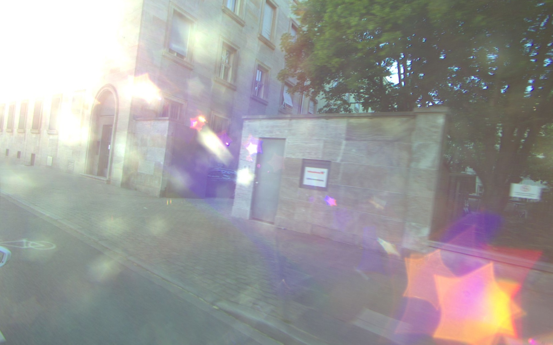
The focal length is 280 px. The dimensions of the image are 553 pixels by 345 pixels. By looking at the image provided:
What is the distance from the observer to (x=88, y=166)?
48.4 feet

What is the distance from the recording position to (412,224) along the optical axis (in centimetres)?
593

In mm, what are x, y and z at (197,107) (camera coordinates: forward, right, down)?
(15568, -4412, -3846)

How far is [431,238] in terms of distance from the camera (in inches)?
225

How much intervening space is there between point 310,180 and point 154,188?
23.6 ft

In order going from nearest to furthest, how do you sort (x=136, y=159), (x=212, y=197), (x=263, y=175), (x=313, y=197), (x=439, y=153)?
(x=439, y=153)
(x=313, y=197)
(x=263, y=175)
(x=136, y=159)
(x=212, y=197)

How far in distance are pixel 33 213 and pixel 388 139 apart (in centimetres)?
861

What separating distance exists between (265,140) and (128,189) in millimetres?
7605

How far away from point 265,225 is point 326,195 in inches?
78.5

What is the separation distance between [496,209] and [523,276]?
1.74 metres

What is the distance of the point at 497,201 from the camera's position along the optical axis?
20.4ft

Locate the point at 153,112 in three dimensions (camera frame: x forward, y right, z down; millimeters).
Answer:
(13563, -5931, -3094)

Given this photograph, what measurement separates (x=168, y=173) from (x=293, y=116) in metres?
6.33

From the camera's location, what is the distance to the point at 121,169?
41.6 ft

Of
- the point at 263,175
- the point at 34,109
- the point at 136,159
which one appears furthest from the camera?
the point at 34,109

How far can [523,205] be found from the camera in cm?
634

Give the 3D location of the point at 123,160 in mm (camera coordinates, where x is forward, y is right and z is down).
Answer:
(12723, -6922, -854)

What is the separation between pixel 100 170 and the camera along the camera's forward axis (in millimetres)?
14650

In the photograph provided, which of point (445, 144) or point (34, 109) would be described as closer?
point (445, 144)

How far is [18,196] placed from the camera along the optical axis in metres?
8.86

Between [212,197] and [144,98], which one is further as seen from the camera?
[212,197]

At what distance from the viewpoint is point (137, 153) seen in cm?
1275

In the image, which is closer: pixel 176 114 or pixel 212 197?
pixel 212 197
